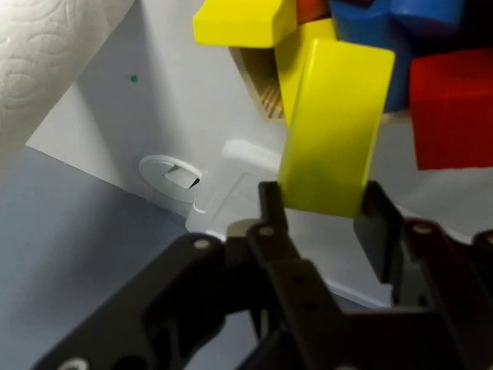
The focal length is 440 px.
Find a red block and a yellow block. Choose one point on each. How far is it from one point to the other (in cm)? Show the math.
Red block: pixel (471, 85), depth ≈ 15.3 cm
Yellow block: pixel (346, 81), depth ≈ 15.3 cm
Difference across the image ≈ 4.3 cm
Depth difference = 15.3 - 15.3 = 0.0 cm
Straight-line distance = sqrt(difference across the image^2 + depth difference^2) = sqrt(4.3^2 + 0.0^2) = 4.3 cm
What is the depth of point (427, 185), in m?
0.328
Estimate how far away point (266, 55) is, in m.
0.209
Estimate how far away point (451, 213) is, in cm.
34.5
